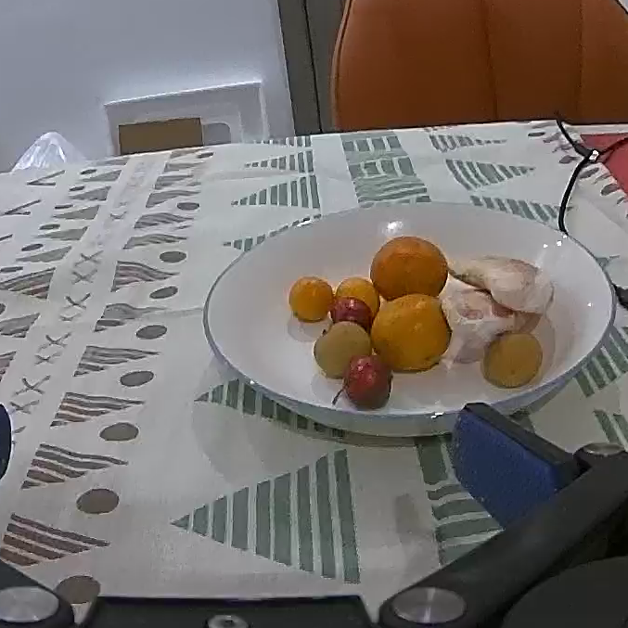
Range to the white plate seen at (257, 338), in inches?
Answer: Around 14.0 in
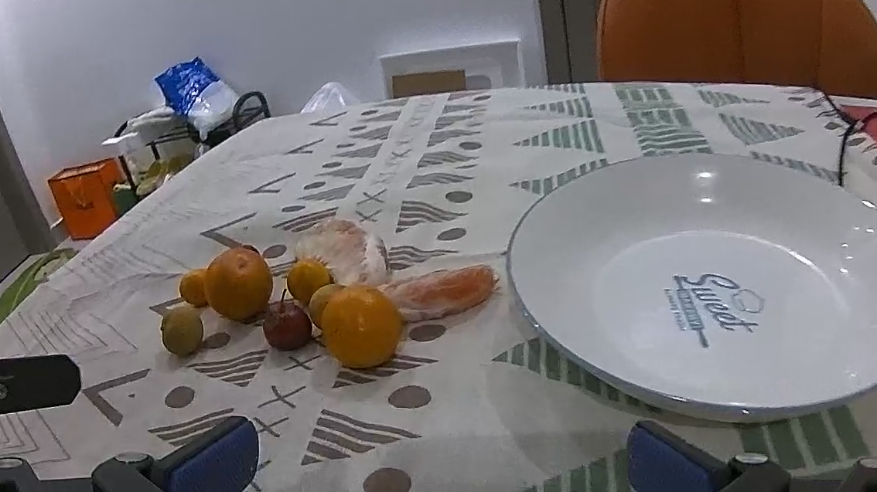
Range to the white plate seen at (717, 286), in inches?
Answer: Around 10.6 in
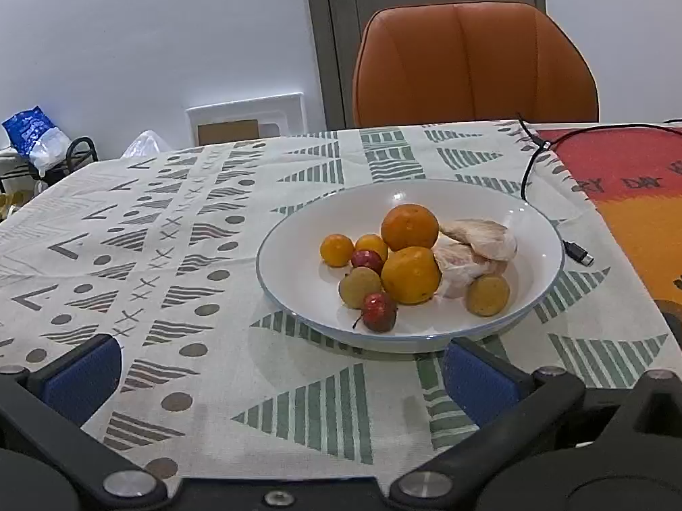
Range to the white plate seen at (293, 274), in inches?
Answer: Around 13.7 in
